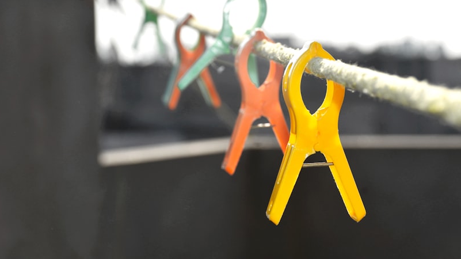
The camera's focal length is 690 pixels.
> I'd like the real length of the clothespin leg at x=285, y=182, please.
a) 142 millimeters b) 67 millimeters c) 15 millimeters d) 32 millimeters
d
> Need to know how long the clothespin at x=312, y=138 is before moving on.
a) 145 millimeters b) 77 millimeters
b
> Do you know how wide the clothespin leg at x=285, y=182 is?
8 millimeters
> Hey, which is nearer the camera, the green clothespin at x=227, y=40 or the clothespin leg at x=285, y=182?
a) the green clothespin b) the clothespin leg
b
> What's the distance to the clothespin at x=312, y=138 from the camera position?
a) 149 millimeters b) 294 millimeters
b
